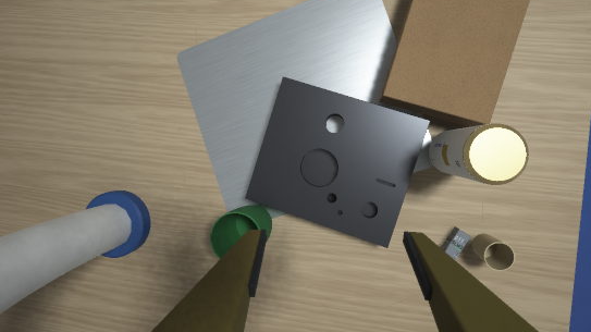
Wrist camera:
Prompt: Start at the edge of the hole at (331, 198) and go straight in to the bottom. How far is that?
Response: 19 mm

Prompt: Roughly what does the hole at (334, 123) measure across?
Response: 23 mm

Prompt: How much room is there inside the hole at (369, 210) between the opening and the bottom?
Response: 12 mm

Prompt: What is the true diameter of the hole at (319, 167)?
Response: 47 mm

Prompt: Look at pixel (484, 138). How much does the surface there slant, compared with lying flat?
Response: 1 degree

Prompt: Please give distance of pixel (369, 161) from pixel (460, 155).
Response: 121 mm

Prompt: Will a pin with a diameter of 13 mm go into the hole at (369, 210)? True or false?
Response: true

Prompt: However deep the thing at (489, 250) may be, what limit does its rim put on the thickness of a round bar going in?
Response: 30 mm

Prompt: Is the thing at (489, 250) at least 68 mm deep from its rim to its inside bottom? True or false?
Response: false

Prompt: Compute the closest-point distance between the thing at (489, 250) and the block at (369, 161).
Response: 97 mm

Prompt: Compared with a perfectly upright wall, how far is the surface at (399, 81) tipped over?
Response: 90 degrees

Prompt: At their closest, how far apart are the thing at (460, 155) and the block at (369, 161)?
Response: 13 mm

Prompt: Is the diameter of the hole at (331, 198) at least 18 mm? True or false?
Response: false

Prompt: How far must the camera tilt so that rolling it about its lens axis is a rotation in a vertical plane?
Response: 81 degrees

